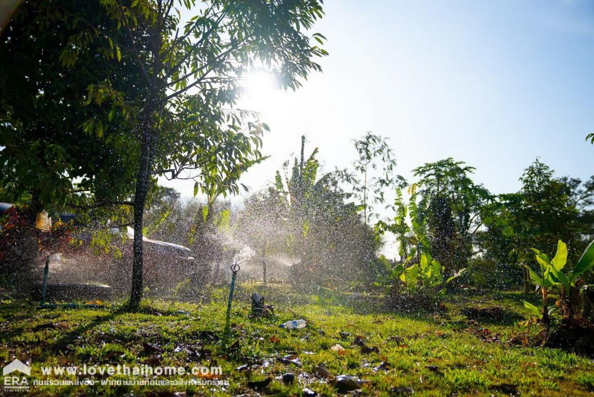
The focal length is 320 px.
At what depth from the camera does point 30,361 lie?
2883 millimetres

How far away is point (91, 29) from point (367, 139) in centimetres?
2025

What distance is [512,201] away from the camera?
51.3ft

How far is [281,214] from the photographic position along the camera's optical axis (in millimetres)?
17688

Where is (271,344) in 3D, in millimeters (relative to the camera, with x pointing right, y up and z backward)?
(-333, -1878, -4160)

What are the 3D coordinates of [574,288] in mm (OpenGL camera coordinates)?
(4408, -1418, -5109)

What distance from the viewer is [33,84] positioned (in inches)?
216

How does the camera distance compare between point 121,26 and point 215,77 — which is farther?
point 215,77

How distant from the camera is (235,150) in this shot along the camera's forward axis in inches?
271

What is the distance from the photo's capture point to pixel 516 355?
14.0ft

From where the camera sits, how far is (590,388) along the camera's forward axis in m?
3.04

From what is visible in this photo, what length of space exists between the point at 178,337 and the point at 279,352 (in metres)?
1.30

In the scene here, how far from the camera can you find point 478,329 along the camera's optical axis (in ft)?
21.6

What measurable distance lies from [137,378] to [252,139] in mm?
4914

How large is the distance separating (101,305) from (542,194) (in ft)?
54.6

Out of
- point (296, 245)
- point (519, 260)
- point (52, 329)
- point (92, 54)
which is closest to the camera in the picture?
point (52, 329)

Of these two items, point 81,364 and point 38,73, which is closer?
point 81,364

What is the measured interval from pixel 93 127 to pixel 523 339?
7879 mm

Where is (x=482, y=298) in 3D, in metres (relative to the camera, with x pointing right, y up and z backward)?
(7.28, -3.93, -12.63)

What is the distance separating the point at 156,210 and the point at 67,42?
28.8 m

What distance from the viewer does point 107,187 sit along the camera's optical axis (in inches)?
278

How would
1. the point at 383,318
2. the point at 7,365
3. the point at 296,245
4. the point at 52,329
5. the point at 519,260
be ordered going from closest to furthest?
the point at 7,365 < the point at 52,329 < the point at 383,318 < the point at 519,260 < the point at 296,245

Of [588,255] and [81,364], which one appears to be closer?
[81,364]
